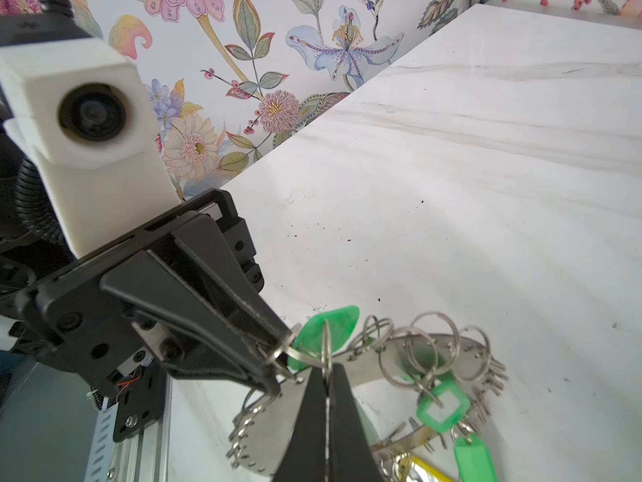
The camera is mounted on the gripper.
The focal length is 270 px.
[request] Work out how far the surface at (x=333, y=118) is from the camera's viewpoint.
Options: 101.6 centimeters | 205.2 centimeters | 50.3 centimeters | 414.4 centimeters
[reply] 50.3 centimeters
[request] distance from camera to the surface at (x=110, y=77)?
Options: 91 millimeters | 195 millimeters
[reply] 91 millimeters
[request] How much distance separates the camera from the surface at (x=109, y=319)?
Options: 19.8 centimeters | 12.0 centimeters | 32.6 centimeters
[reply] 12.0 centimeters
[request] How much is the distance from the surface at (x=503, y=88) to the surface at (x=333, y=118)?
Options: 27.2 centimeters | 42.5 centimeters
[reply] 27.2 centimeters
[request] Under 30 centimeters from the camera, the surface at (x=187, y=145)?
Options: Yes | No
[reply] No
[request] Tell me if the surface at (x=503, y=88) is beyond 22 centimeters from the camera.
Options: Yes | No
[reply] Yes
